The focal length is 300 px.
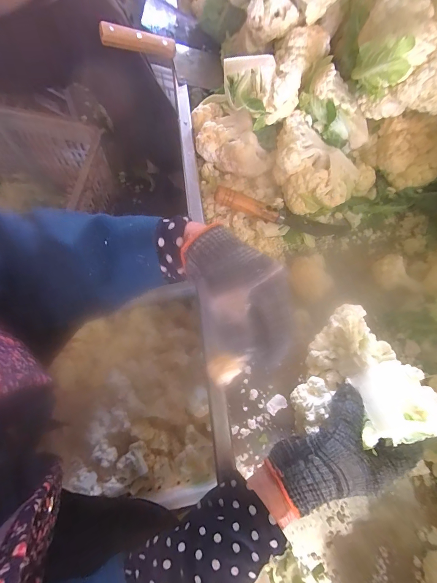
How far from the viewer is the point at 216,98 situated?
1.453 feet

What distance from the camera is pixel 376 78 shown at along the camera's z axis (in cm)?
35.9

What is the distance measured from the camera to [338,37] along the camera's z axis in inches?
18.15

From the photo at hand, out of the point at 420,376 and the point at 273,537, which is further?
the point at 420,376

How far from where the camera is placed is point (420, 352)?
0.413 m

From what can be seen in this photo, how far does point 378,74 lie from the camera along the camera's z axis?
353mm

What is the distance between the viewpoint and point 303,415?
12.17 inches

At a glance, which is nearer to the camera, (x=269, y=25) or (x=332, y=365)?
(x=332, y=365)

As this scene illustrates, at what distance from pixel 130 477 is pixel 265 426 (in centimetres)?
28.3

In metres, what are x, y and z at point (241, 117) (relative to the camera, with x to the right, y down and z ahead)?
(0.034, -0.250, 0.426)

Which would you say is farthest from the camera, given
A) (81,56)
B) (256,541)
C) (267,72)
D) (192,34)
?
(81,56)

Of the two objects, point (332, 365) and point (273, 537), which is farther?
point (332, 365)

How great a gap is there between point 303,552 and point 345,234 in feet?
1.389

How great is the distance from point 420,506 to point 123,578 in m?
0.348

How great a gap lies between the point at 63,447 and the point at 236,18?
2.465 feet

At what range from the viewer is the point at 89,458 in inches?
19.59

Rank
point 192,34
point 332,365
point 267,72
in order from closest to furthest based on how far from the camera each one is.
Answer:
point 332,365, point 267,72, point 192,34

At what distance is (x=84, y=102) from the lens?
3.464ft

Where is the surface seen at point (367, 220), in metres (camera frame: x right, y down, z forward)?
(0.245, -0.117, 0.490)

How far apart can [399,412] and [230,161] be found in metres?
0.361

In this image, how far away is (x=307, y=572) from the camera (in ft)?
1.106

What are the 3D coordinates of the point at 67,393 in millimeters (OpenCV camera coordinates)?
(-273, 184, 537)

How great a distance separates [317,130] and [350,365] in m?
0.326
